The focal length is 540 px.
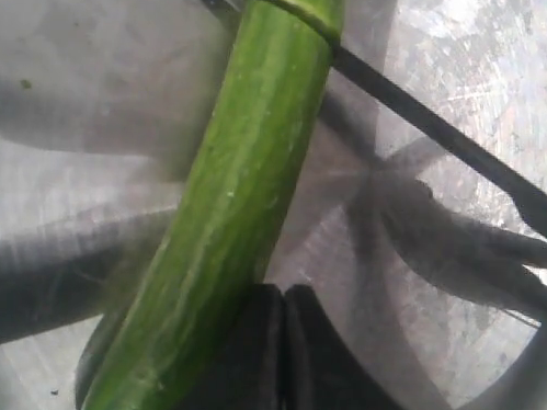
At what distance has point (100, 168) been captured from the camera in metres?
0.12

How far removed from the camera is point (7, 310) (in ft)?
0.37

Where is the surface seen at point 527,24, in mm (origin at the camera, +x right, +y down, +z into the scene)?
(80, -57, 169)

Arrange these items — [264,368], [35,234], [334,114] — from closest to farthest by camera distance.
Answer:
1. [264,368]
2. [35,234]
3. [334,114]

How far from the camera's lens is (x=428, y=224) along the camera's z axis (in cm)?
16.6

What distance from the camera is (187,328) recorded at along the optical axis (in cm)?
10.4

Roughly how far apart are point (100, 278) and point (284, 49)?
64mm

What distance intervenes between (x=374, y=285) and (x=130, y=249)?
7.3 cm

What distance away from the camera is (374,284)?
159 millimetres

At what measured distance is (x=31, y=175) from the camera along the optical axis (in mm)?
111

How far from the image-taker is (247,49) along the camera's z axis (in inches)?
4.49

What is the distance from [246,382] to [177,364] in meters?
0.03

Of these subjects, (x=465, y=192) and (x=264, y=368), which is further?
(x=465, y=192)

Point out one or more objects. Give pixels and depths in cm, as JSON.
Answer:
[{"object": "vegetable", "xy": [235, 193], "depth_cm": 10.8}, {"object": "knife", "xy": [444, 134], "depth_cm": 16.3}]

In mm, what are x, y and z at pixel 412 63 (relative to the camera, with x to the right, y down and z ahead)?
(40, -40, 152)

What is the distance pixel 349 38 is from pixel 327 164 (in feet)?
0.11

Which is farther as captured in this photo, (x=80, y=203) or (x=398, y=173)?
(x=398, y=173)

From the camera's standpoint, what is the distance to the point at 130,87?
119 millimetres
